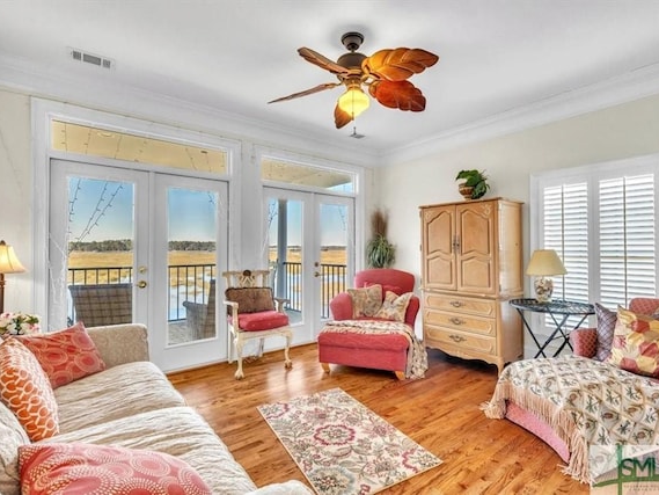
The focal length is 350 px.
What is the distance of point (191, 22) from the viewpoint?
239 cm

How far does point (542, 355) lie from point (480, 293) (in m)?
0.82

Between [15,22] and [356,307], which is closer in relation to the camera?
[15,22]

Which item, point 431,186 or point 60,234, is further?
point 431,186

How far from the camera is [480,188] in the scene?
3.96m

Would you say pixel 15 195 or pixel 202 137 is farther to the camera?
pixel 202 137

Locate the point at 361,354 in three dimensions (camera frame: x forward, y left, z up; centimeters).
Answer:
(344, -32, -104)

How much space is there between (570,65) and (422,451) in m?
3.16

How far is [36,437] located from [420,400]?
2486mm

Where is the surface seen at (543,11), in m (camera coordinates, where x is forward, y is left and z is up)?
(2.21, -1.36, 1.49)

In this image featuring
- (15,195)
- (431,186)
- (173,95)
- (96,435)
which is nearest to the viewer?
(96,435)

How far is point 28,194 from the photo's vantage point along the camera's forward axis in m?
3.00

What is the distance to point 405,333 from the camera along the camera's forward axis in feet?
11.3

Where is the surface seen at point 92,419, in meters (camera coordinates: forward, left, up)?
(1.68, 1.10, -0.80)

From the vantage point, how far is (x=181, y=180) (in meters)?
3.79

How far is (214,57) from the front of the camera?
281cm

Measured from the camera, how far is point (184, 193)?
3832 millimetres

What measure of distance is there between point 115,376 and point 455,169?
4070 mm

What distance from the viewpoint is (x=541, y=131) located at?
3627 millimetres

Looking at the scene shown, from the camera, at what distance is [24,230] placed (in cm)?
299

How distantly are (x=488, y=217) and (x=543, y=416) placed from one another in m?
1.91

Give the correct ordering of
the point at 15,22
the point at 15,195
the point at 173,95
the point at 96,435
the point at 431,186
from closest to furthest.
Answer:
the point at 96,435 → the point at 15,22 → the point at 15,195 → the point at 173,95 → the point at 431,186

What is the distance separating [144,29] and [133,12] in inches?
7.2
